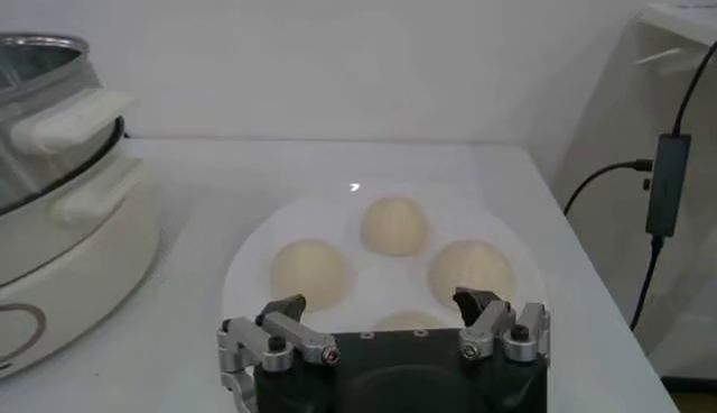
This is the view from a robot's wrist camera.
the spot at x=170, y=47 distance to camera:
0.582m.
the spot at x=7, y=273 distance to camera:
0.288m.
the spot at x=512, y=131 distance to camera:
0.645m.
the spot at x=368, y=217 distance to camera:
0.473m.
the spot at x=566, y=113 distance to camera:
0.619m.
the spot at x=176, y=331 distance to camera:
0.357m.
